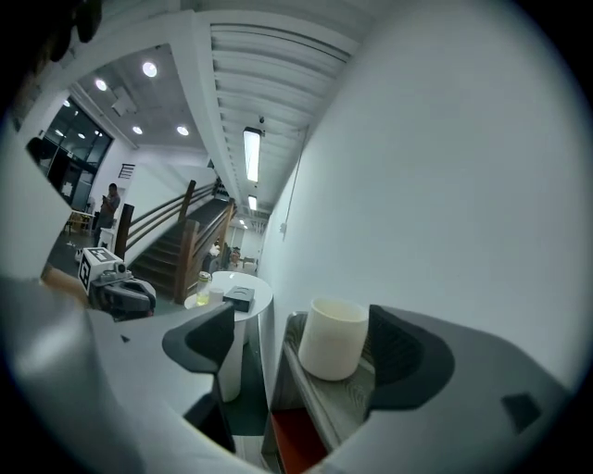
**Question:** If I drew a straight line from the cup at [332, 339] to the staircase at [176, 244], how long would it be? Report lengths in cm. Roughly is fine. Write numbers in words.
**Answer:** three hundred fifty-seven centimetres

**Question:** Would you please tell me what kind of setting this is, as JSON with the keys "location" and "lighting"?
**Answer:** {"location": "indoors", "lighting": "ceiling lights"}

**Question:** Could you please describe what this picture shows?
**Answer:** A fisheye view from a gripper shows its dark-tipped jaws near a whitish cup on a narrow shelf beside a white wall, with a round white table, a staircase and a person in the background.

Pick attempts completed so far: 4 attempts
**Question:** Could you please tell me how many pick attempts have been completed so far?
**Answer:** 4 attempts

